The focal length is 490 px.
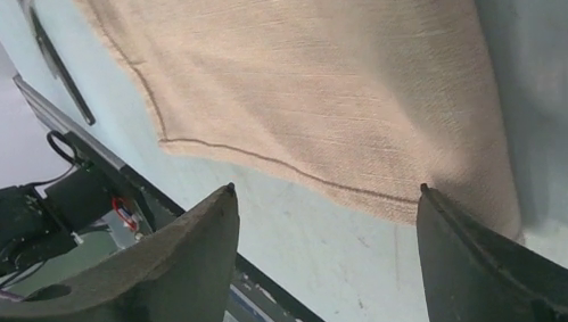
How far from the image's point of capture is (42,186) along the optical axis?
580mm

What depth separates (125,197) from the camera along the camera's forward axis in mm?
560

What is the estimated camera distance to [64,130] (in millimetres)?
678

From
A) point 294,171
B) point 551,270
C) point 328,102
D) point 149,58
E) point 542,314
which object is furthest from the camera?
point 149,58

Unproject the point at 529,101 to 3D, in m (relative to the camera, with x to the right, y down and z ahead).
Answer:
(0.058, -0.014, 0.111)

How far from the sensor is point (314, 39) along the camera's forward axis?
15.3 cm

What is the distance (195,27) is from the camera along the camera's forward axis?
21.2 cm

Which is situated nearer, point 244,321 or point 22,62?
point 244,321

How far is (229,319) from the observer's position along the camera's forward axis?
0.544 metres

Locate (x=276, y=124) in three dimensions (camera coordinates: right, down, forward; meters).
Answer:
(-0.003, -0.015, 0.200)

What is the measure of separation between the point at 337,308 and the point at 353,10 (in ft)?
0.691

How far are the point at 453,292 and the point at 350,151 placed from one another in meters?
0.078

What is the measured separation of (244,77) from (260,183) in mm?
81

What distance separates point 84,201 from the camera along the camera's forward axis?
577mm

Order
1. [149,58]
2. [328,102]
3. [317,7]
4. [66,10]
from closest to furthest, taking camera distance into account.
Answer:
[317,7]
[328,102]
[149,58]
[66,10]

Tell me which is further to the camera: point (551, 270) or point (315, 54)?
point (315, 54)

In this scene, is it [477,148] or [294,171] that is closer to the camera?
[477,148]

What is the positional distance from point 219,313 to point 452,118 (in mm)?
75

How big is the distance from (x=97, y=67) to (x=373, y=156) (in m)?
0.294

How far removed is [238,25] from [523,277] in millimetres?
139

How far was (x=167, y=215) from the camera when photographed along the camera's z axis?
0.493 meters

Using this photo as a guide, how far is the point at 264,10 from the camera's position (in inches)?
6.54

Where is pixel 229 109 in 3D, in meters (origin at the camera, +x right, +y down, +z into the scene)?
(-0.025, -0.024, 0.232)
